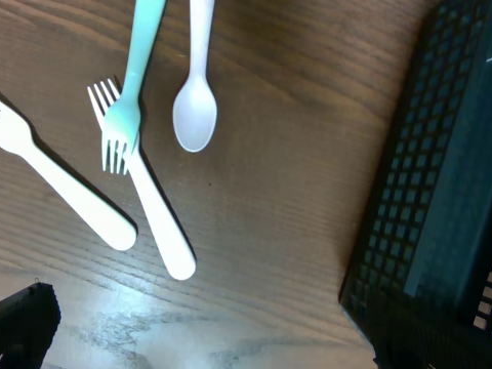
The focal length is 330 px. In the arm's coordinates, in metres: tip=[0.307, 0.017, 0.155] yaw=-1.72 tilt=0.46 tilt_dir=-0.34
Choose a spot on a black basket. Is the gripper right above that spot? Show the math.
Black basket: at (444, 257)
Going straight down, the gripper lands at: (186, 227)
Gap right in the picture ≈ 0.215 m
Gap up in the picture ≈ -0.024 m
Picture right, in the arm's axes = (cos(yaw), sin(yaw)) = (cos(-1.72), sin(-1.72)) = (-0.149, -0.989)
Picture up, in the arm's axes = (-sin(yaw), cos(yaw)) = (0.989, -0.149)
Move = gap right · picture right + gap up · picture up = 0.215 · (-0.149, -0.989) + (-0.024) · (0.989, -0.149) = (-0.056, -0.209) m
Goal = tip + move = (0.307, 0.017) + (-0.056, -0.209) = (0.251, -0.192) m
Length of the move = √((-0.056)² + (-0.209)²) = 0.216 m
Lined up (within 0.02 m)? 0.216 ≥ 0.02, so no
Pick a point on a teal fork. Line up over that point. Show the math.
Teal fork: at (118, 136)
Going straight down, the gripper lands at: (186, 227)
Gap right in the picture ≈ -0.051 m
Gap up in the picture ≈ 0.067 m
Picture right, in the arm's axes = (cos(yaw), sin(yaw)) = (cos(-1.72), sin(-1.72)) = (-0.149, -0.989)
Picture up, in the arm's axes = (-sin(yaw), cos(yaw)) = (0.989, -0.149)
Move = gap right · picture right + gap up · picture up = -0.051 · (-0.149, -0.989) + 0.067 · (0.989, -0.149) = (0.074, 0.040) m
Goal = tip + move = (0.307, 0.017) + (0.074, 0.040) = (0.381, 0.057) m
Length of the move = √(0.074² + 0.040²) = 0.084 m
Lined up already (within 0.02 m)? 0.084 ≥ 0.02, so no
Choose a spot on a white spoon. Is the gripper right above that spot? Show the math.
White spoon: at (196, 106)
Going straight down, the gripper lands at: (186, 227)
Gap right in the picture ≈ 0.005 m
Gap up in the picture ≈ 0.093 m
Picture right, in the arm's axes = (cos(yaw), sin(yaw)) = (cos(-1.72), sin(-1.72)) = (-0.149, -0.989)
Picture up, in the arm's axes = (-sin(yaw), cos(yaw)) = (0.989, -0.149)
Move = gap right · picture right + gap up · picture up = 0.005 · (-0.149, -0.989) + 0.093 · (0.989, -0.149) = (0.091, -0.019) m
Goal = tip + move = (0.307, 0.017) + (0.091, -0.019) = (0.398, -0.002) m
Length of the move = √(0.091² + (-0.019)²) = 0.093 m
Lined up (within 0.02 m)? 0.093 ≥ 0.02, so no
